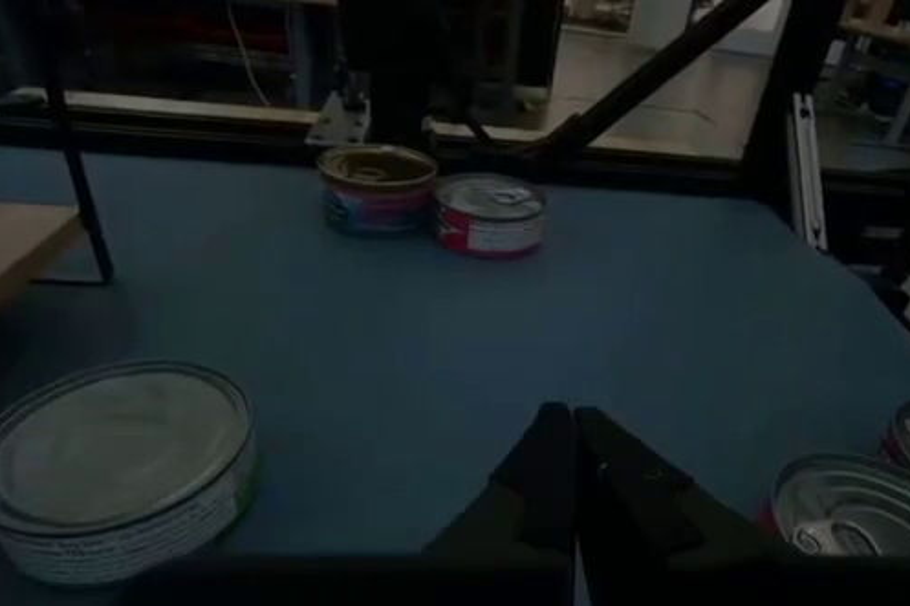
If I widen the canvas only on the side where the lid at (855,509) lies relative to the gripper, do I extend the left or right edge?
right
As the wrist camera sees it, which direction, right or left, takes the gripper away from contact with the lid?
left
